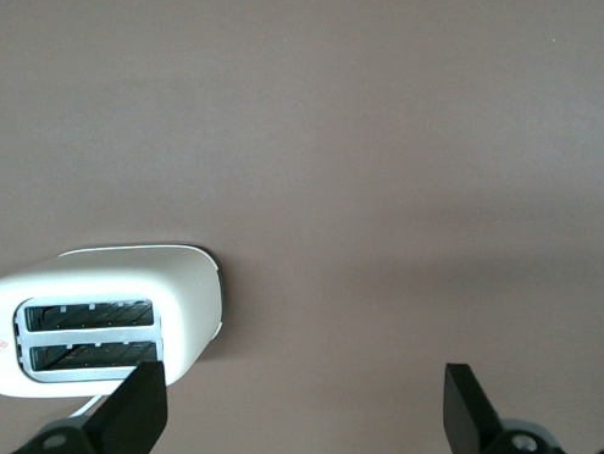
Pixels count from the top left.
Query: the depth at point column 72, row 404? Use m. Format: JSON
Result: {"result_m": 0.669}
Query: What's the spatial distance between point column 233, row 239 and point column 432, row 111? Use m. Format: JSON
Result: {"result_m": 0.309}
Query: How far is point column 432, row 111 from me, looking through this camera? Use m. Format: JSON
Result: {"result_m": 0.598}
Query: the depth at point column 580, row 164? Use m. Format: JSON
Result: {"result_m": 0.595}
Query: Compute the depth of point column 233, row 239 in camera coordinates. Use m. Format: JSON
Result: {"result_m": 0.632}
Query: Is the camera more than 1 metre away from point column 258, row 442? Format: JSON
Result: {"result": false}
Query: distance from camera to point column 78, row 126? Use m. Format: JSON
Result: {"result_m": 0.625}
Query: Let me know the depth of point column 137, row 106. Use m. Format: JSON
Result: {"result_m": 0.618}
